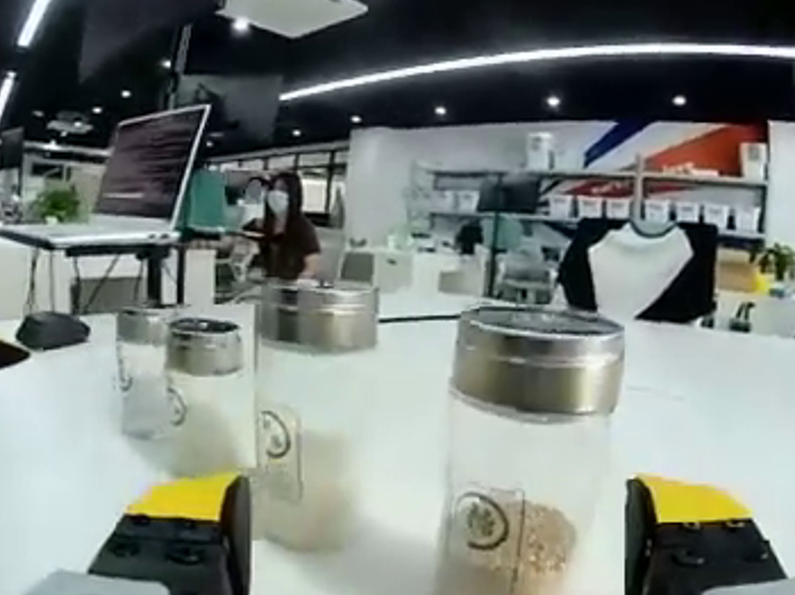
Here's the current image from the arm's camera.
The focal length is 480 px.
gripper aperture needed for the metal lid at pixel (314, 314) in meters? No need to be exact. 0.03
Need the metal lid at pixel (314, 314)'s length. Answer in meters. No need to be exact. 0.05
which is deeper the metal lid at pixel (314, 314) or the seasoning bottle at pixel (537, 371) metal lid
